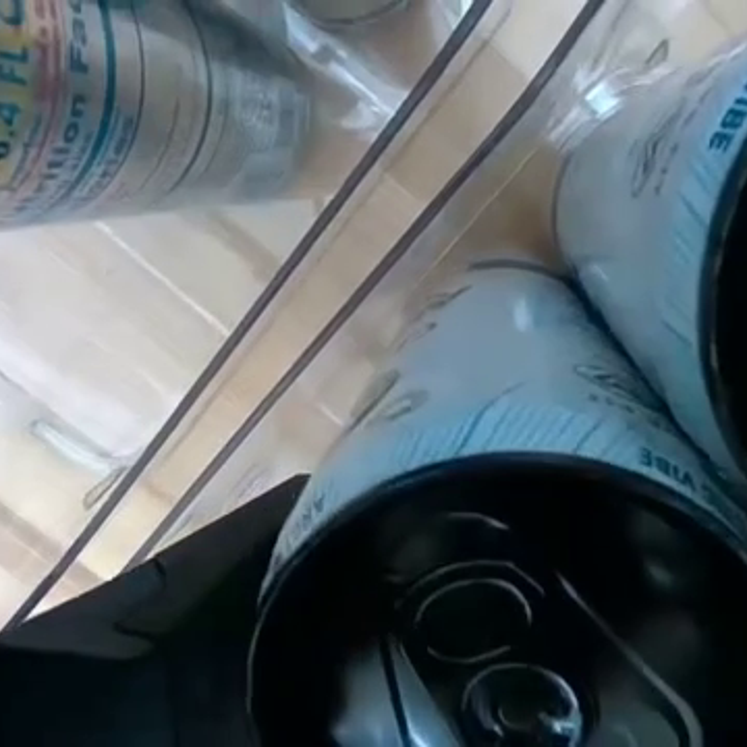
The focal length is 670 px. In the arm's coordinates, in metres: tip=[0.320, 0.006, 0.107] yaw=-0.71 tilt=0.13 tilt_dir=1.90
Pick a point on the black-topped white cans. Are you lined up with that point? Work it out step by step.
Black-topped white cans: pixel (569, 517)
Going straight down, the gripper lands at: (513, 489)
Error right in the image ≈ 0.006 m
Error up in the image ≈ 0.013 m, after correcting for the viewing angle (in raw pixels, the point is below the landing spot)
Image right, in the arm's axes = (cos(yaw), sin(yaw)) = (cos(-0.71), sin(-0.71)) = (0.758, -0.652)
Image up, in the arm's axes = (-sin(yaw), cos(yaw)) = (0.652, 0.758)
Move = error right × image right + error up × image up = 0.006 × (0.758, -0.652) + 0.013 × (0.652, 0.758) = (0.013, 0.006) m
New position = tip + move = (0.320, 0.006) + (0.013, 0.006) = (0.333, 0.012) m
Distance to move = √(0.013² + 0.006²) = 0.014 m
Lined up (within 0.02 m)? 0.014 < 0.02, so yes
